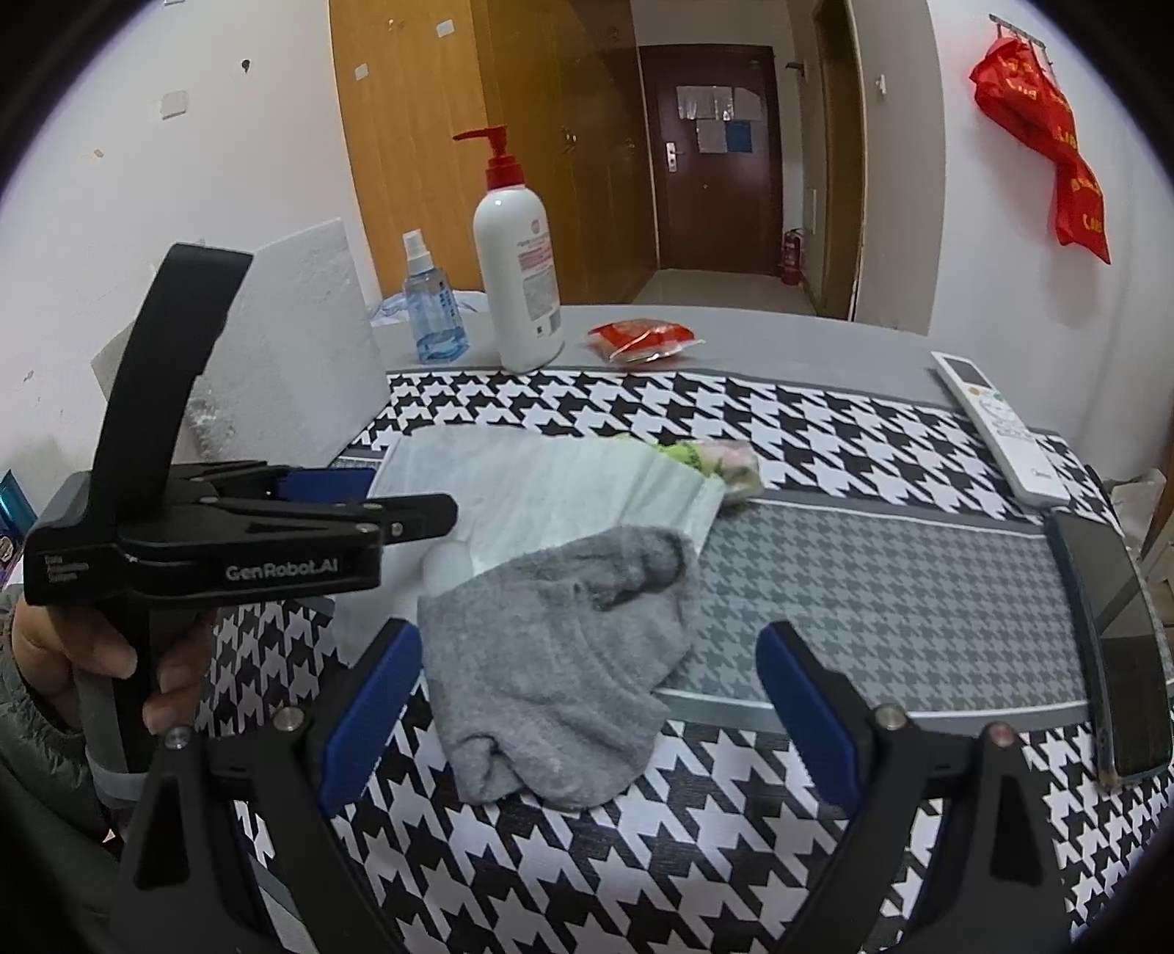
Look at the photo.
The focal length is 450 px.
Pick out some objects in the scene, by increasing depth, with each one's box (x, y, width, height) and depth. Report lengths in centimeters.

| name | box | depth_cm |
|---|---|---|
| gray cloth | [419, 527, 280, 281] | 12.8 |
| white foam board | [94, 220, 295, 247] | 23.8 |
| white pump bottle | [454, 125, 110, 249] | 28.0 |
| red plastic packet | [588, 319, 116, 46] | 31.1 |
| clear blue spray bottle | [404, 230, 65, 134] | 38.1 |
| red fire extinguisher | [781, 229, 21, 56] | 284.2 |

